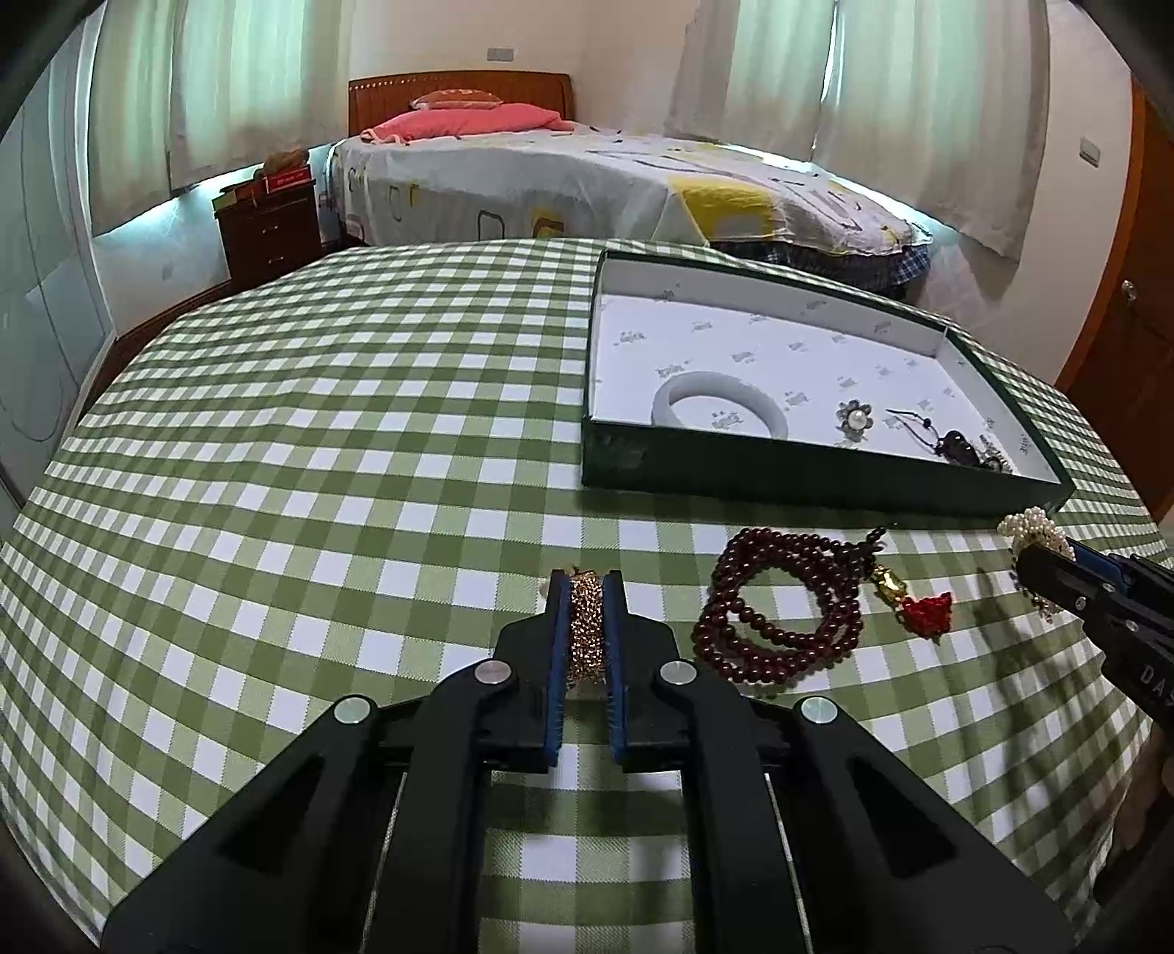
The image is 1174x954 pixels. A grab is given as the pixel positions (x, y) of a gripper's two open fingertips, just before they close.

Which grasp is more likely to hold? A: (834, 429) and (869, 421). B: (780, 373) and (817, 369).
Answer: A

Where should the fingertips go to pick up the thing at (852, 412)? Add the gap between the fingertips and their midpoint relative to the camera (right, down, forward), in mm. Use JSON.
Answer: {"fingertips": [[812, 394], [893, 456]], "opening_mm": 62, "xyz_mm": [151, -28, 225]}

